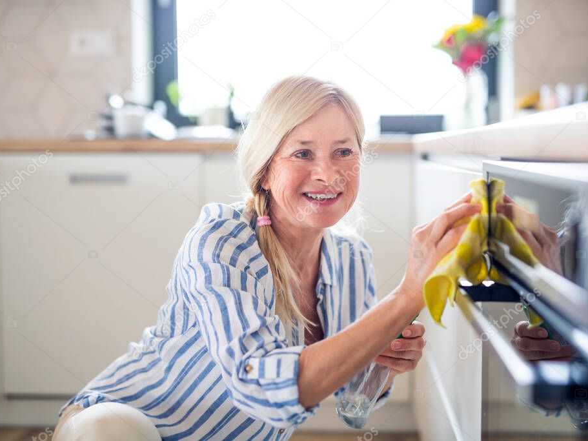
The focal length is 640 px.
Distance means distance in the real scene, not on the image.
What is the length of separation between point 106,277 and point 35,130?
0.86 metres

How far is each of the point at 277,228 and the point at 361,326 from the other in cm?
44

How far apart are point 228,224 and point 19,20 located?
73.7 inches

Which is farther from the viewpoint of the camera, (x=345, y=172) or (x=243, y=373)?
(x=345, y=172)

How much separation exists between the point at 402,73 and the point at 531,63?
488 mm

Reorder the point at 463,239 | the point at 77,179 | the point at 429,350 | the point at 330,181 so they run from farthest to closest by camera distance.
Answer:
1. the point at 77,179
2. the point at 429,350
3. the point at 330,181
4. the point at 463,239

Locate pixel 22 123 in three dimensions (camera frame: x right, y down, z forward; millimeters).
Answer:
(-1056, -379, 2486)

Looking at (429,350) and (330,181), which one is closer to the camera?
(330,181)

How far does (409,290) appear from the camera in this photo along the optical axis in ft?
2.43

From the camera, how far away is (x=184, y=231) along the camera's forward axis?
6.40 feet

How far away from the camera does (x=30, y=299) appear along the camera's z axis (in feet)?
6.53

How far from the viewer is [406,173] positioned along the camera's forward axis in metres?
1.91

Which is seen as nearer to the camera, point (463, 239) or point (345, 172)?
point (463, 239)

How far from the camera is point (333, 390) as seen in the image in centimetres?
82

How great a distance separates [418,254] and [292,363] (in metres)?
0.22

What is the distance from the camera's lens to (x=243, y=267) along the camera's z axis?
1.00 meters

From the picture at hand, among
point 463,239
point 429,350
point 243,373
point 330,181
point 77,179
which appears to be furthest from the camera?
point 77,179

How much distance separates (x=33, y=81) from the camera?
247 centimetres

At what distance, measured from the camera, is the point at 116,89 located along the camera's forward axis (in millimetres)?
2462

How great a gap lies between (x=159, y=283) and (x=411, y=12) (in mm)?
1450

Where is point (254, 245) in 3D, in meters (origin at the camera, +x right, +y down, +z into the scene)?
(-0.06, 0.04, 1.05)

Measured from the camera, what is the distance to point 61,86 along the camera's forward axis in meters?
2.46

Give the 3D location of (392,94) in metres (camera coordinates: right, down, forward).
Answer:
(0.39, -0.50, 2.52)
